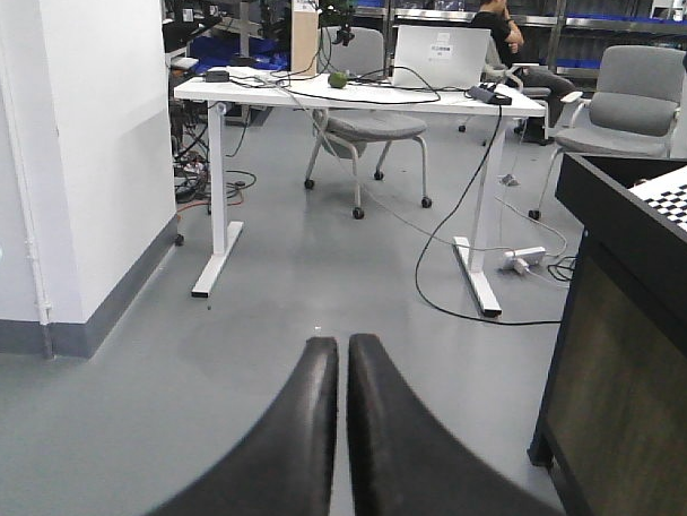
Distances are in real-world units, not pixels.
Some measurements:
d(the spot at [88, 246], the spot at [118, 8]): 0.73 m
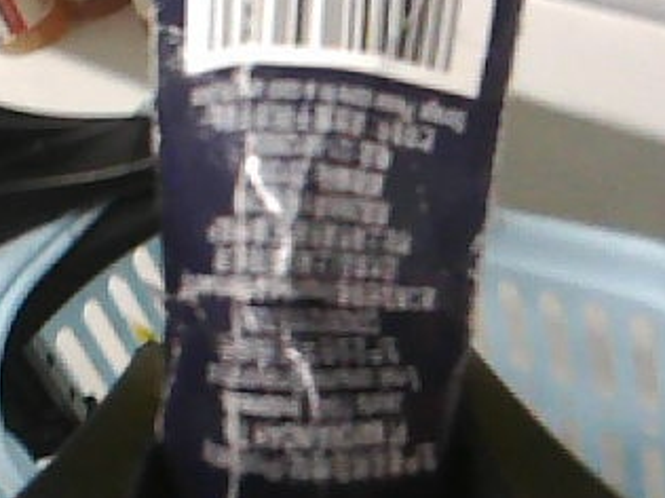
d(the spot at [450, 228], the spot at [66, 70]): 0.72 m
